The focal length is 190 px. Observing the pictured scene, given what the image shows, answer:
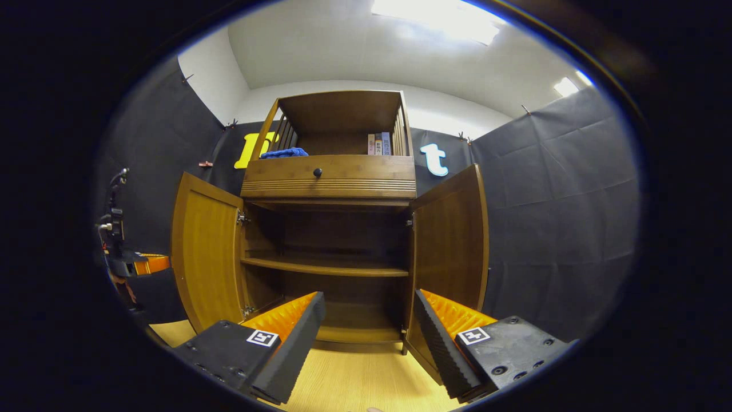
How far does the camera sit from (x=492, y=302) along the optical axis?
82.1cm

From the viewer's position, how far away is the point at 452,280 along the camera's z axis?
28.5cm

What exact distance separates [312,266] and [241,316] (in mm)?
345

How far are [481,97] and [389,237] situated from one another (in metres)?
2.647

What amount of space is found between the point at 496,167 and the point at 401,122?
809mm

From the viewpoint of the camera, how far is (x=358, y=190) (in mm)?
515

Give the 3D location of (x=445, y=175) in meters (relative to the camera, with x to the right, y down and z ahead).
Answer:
(0.556, -0.275, 1.198)

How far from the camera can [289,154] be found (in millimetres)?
591

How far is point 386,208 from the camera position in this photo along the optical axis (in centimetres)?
57.3

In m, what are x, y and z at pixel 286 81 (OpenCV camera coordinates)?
(-1.043, -1.895, 1.654)

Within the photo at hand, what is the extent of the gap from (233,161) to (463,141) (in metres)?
1.775

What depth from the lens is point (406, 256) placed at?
566 mm

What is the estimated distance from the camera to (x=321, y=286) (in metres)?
0.792

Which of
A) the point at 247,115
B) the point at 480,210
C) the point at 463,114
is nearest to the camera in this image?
the point at 480,210

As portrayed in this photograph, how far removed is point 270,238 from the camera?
2.232 ft

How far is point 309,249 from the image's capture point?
31.55 inches

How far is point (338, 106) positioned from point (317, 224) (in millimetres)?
658

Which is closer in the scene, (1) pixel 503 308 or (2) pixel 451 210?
(2) pixel 451 210

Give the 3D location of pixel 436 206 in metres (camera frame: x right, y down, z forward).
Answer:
(0.149, -0.008, 0.375)

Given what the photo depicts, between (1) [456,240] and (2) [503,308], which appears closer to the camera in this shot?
(1) [456,240]

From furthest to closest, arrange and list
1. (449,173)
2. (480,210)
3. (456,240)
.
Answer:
(449,173) → (456,240) → (480,210)

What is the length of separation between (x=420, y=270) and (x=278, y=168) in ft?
1.796

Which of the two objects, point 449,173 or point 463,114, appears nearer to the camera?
point 449,173
